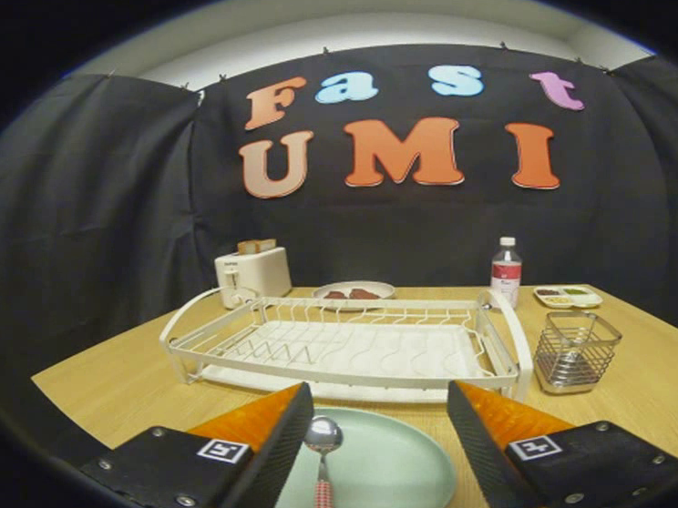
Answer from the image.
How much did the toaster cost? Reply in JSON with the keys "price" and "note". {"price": null, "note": "The photo doesn't show what the toaster cost, so I can't tell."}
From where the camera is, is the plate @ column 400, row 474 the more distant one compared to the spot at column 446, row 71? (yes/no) no
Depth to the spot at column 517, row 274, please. 52.1 cm
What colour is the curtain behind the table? Black
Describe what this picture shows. A gripper reaches over a wooden table holding a dish rack, a plate with a spoon on it, a toaster, a bottle and other kitchen items, with large letters reading "Fast UMI" on the dark curtain behind.
